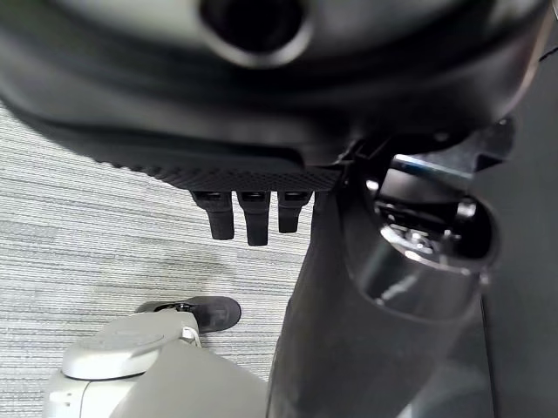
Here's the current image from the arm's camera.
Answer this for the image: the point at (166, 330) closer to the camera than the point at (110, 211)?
yep

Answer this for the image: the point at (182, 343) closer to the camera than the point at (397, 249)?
nope

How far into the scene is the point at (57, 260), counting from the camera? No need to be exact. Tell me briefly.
That's 441 millimetres.

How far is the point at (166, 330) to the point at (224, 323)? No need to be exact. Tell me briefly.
Approximately 203 millimetres.

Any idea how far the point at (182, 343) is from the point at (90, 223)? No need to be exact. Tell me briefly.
Looks like 357 millimetres.

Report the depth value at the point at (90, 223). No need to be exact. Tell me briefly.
Close to 462 millimetres.

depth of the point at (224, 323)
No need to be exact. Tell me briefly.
About 467 millimetres.

